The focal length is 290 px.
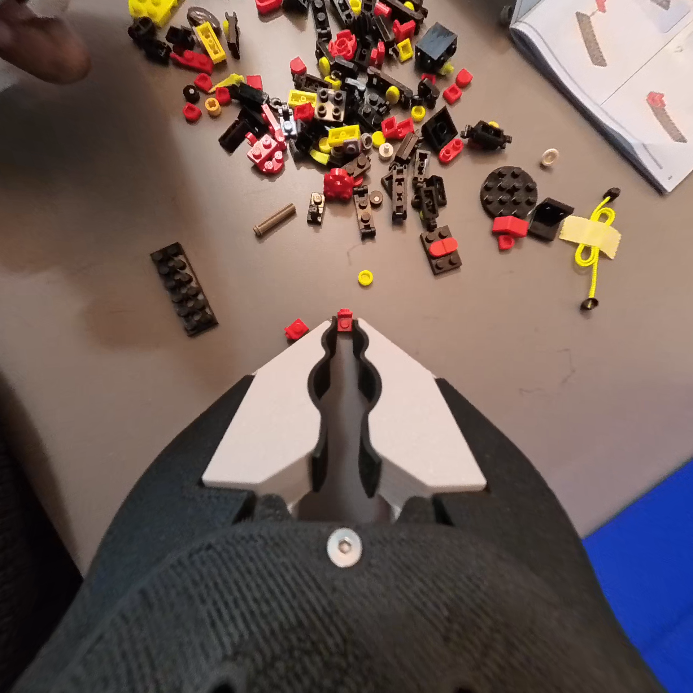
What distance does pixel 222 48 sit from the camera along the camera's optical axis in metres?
0.165

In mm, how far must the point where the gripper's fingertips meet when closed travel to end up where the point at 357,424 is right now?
56

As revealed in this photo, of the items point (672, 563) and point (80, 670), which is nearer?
point (80, 670)

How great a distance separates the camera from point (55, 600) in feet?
0.444

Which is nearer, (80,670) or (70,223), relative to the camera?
(80,670)

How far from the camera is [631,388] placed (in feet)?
0.532

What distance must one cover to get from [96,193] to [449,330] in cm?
20.5

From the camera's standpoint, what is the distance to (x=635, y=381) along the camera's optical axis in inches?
6.40

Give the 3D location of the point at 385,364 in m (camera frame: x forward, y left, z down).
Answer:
(0.100, -0.013, 0.006)

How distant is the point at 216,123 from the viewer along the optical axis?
162 mm

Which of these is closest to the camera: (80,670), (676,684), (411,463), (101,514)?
(80,670)

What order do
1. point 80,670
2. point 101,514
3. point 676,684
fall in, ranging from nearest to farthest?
1. point 80,670
2. point 676,684
3. point 101,514

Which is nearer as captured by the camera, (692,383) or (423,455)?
(423,455)

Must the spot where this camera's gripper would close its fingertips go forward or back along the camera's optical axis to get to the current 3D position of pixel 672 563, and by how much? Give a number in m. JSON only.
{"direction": "back", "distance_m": 0.034}

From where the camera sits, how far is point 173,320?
0.154m

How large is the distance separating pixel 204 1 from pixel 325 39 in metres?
0.072

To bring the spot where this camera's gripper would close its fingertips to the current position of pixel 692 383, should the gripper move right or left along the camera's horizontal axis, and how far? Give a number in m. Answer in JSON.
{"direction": "right", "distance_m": 0.194}

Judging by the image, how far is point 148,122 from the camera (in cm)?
16.0

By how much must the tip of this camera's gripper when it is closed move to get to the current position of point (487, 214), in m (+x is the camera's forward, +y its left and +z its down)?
(0.014, -0.080, -0.061)

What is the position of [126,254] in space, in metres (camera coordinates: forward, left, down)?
(0.155, 0.117, -0.049)

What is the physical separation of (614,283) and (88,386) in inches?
11.48

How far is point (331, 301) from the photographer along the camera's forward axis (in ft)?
0.520

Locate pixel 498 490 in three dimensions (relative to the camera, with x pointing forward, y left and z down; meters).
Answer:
(0.063, -0.033, 0.031)

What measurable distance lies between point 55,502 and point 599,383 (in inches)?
11.45

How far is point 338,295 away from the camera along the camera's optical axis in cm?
15.9

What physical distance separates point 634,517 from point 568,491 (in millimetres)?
29

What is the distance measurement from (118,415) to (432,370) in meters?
0.165
